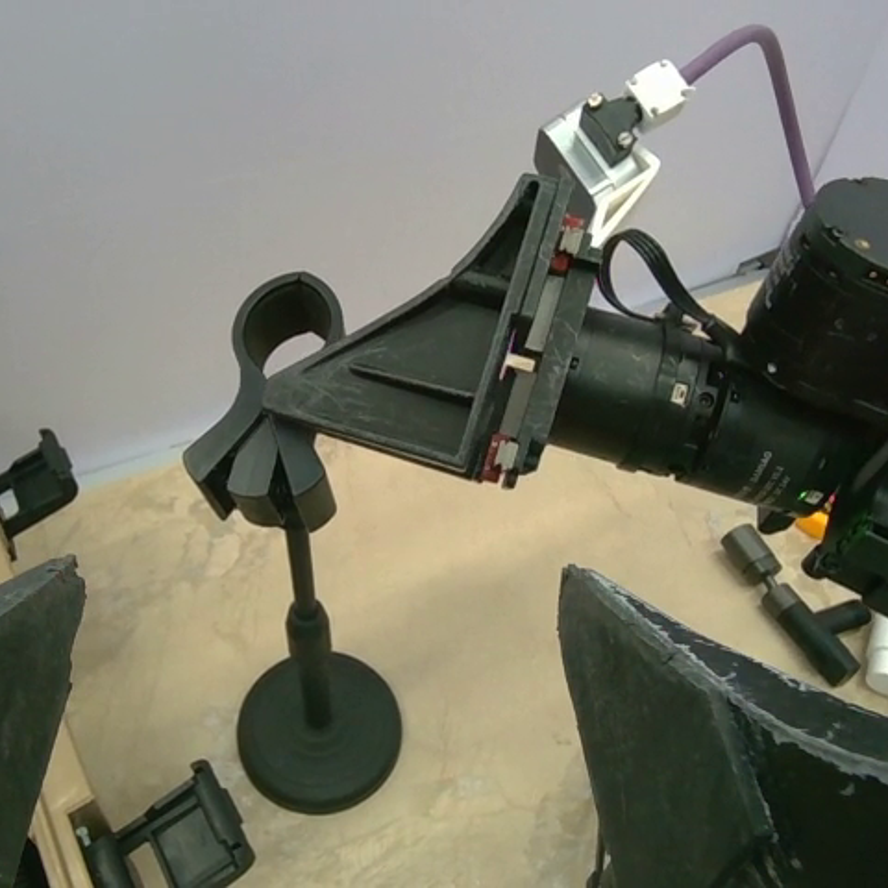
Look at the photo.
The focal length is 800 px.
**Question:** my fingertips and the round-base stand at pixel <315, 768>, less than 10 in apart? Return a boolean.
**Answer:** false

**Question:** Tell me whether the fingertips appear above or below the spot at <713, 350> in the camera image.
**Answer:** below

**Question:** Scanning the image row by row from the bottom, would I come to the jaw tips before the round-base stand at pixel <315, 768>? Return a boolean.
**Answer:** false

